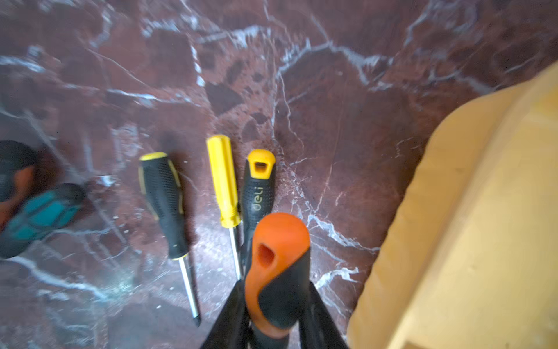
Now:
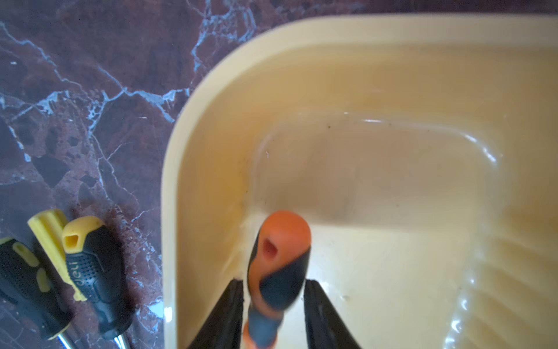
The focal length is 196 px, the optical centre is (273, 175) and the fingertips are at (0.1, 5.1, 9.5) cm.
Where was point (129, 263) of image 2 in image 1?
[274, 203]
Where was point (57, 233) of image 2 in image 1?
[228, 159]
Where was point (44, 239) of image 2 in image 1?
[217, 161]
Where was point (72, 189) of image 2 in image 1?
[238, 121]
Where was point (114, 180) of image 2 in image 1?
[287, 123]
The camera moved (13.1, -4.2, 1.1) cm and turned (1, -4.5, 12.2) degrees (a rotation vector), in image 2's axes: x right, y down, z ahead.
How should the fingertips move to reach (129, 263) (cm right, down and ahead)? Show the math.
In image 1: (274, 203)
Lens distortion: small
Without the rotation = (274, 203) rotated by (-1, 4.5, -12.2) degrees = (296, 204)
Parallax in x = 296 - 129 = 167 px
Pixels from centre = 296 - 273 = 23 px
Depth = (focal length * move right - pixels from centre * move ahead) / parallax = (196 * 13.1 - 23 * 1.1) / 167 = (2567.6 - 25.3) / 167 = 2542.3 / 167 = 15.2 cm
Right of the camera: about -11.1 cm
Down from the camera: about 6.4 cm
Offset = (right, down, depth) - fingertips = (-11.1, 6.4, 15.2) - (0.1, 5.1, 9.5) = (-11.2, 1.3, 5.7) cm
Would closing now pinch that exact spot? no
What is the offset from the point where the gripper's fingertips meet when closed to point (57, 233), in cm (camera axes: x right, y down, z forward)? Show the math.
In image 1: (228, 159)
Lens distortion: small
Without the rotation = (228, 159) rotated by (-1, 4.5, -12.2) degrees = (242, 171)
Parallax in x = 242 - 57 = 185 px
Pixels from centre = 242 - 273 = -31 px
Depth = (focal length * move right - pixels from centre * move ahead) / parallax = (196 * 13.1 - (-31) * 1.1) / 185 = (2567.6 - (-34.1)) / 185 = 2601.7 / 185 = 14.1 cm
Right of the camera: about -15.6 cm
Down from the camera: about 4.0 cm
Offset = (right, down, depth) - fingertips = (-15.6, 4.0, 14.1) - (0.1, 5.1, 9.5) = (-15.7, -1.1, 4.6) cm
Would closing now pinch that exact spot? no
